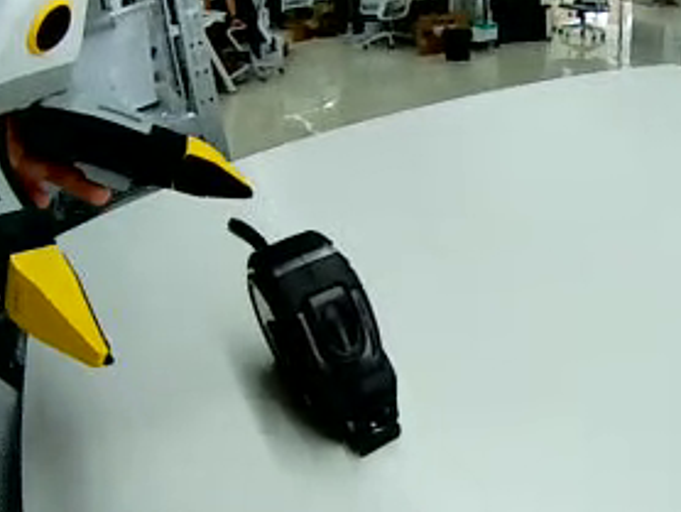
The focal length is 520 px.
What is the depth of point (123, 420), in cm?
27.3
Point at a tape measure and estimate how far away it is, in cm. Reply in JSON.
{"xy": [322, 336], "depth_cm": 22.9}
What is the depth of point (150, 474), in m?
0.24
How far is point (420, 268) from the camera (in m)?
0.37
